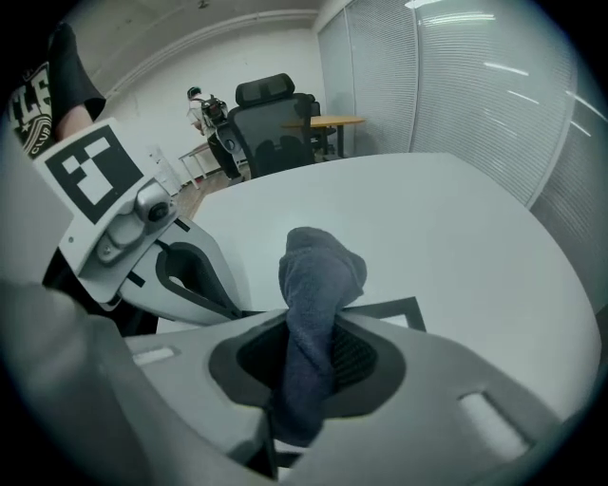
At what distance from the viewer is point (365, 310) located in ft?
0.42

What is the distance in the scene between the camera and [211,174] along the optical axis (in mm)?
2681

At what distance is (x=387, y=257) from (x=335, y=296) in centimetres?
11.3

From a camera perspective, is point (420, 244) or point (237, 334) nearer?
point (237, 334)

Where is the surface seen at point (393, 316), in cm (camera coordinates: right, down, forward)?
(8.7, 7.5, 11.9)

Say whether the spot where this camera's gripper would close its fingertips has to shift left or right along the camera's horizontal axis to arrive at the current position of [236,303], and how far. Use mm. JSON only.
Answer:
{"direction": "left", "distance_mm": 60}

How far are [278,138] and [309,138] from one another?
19.6 centimetres

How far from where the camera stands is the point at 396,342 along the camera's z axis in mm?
52

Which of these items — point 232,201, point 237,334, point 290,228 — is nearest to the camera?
point 237,334

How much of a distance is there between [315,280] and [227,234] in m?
0.21

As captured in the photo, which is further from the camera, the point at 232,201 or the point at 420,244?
the point at 232,201

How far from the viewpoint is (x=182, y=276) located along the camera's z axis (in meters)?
0.12

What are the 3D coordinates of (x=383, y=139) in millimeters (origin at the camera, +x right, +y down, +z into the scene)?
(873, -1140, 1308)

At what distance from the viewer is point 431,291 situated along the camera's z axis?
5.04 inches

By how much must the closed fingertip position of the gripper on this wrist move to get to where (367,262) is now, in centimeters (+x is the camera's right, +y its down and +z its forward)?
(8.2, -2.6, 6.1)

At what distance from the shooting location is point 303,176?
34.3cm

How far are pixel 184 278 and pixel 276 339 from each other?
117 millimetres

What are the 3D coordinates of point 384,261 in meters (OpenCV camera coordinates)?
(0.097, 0.027, 0.164)

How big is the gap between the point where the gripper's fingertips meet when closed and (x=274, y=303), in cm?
5.5

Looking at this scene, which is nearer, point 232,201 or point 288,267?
point 288,267

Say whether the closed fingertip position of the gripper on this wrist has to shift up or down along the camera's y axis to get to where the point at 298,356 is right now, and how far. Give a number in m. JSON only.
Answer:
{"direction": "down", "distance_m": 0.018}

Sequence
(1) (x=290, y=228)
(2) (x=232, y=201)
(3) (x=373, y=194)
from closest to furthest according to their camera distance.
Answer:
(1) (x=290, y=228) → (3) (x=373, y=194) → (2) (x=232, y=201)

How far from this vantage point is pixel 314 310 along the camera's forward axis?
8.3cm

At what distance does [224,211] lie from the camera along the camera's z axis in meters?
0.29

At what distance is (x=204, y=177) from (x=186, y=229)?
357.7 cm

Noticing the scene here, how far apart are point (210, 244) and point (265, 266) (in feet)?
0.25

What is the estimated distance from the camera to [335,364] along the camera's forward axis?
7.3 centimetres
